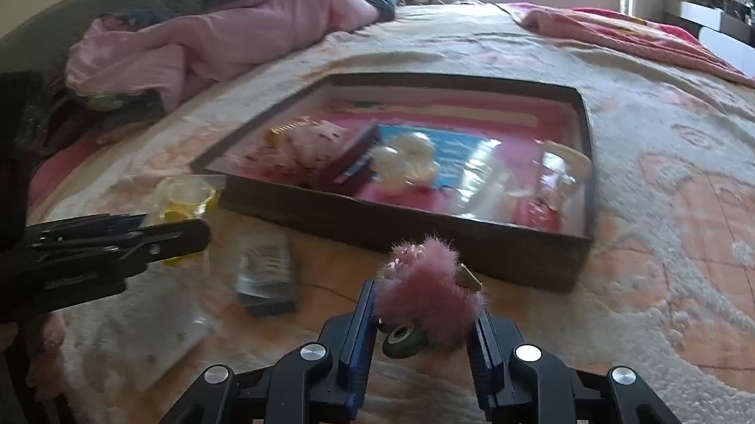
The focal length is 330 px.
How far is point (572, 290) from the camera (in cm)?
15.1
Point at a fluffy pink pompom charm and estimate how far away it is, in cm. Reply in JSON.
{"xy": [428, 286], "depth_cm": 9.0}
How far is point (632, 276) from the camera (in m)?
0.150
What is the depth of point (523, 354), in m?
0.075
